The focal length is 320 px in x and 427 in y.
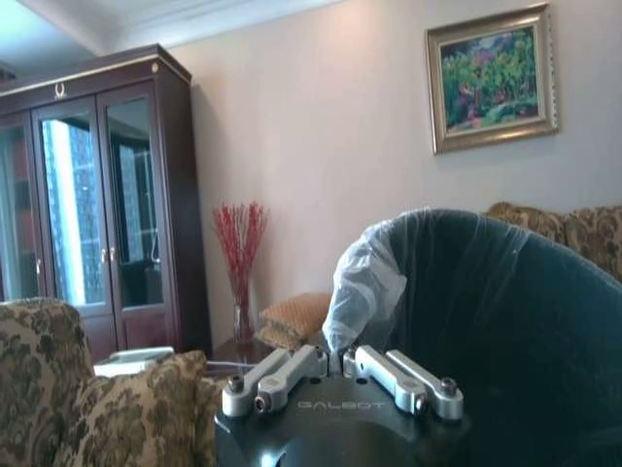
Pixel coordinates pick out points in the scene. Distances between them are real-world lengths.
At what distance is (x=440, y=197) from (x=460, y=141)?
340 mm

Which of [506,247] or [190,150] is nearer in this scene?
[506,247]

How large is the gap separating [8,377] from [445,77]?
8.136 ft

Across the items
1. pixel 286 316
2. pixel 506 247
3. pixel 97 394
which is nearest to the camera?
pixel 506 247

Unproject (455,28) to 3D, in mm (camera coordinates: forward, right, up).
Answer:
(2167, 967, 1076)

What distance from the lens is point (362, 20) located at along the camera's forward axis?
2283mm

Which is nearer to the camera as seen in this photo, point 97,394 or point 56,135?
point 97,394

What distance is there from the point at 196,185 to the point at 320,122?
101.4cm

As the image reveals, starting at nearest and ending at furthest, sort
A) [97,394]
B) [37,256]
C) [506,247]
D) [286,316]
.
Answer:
[506,247]
[97,394]
[286,316]
[37,256]

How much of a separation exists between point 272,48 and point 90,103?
4.213 ft

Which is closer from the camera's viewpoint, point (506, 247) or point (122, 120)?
point (506, 247)

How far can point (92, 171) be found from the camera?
7.002 ft

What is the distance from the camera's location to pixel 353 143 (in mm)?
2305

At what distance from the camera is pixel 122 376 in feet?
3.289

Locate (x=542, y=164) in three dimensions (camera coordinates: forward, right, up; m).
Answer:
(2.129, 1.547, 0.363)

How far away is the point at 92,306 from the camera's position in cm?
214.7

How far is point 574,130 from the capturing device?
6.883 ft

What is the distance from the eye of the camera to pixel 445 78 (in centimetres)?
219.3

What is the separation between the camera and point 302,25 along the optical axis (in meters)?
2.344

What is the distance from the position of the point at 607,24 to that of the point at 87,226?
142.92 inches

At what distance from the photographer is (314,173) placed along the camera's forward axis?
2.342 meters

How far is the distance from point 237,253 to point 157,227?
0.529 m

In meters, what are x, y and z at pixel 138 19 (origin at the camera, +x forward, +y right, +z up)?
(2.499, -1.417, 1.295)
